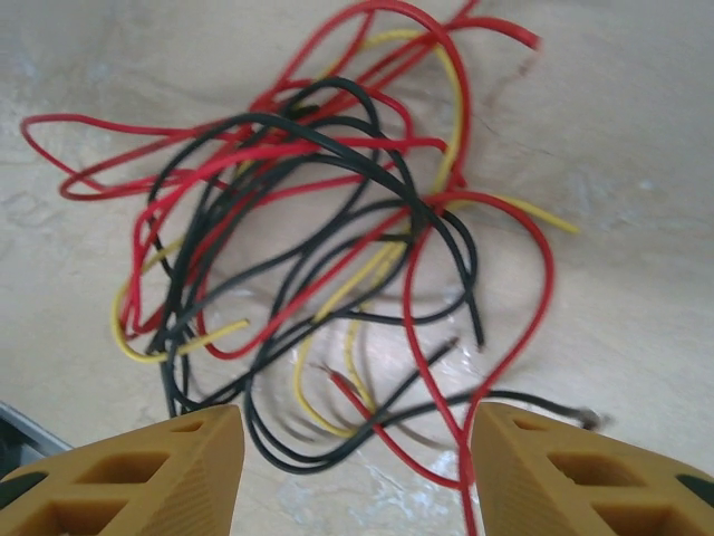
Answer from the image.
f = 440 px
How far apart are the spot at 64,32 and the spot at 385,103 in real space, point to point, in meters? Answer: 0.177m.
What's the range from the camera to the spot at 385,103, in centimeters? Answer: 16.6cm.
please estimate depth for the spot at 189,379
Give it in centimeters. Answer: 22.8cm.
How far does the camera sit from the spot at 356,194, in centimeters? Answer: 17.4cm.
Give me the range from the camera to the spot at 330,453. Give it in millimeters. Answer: 193mm.
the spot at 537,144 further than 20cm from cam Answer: No.
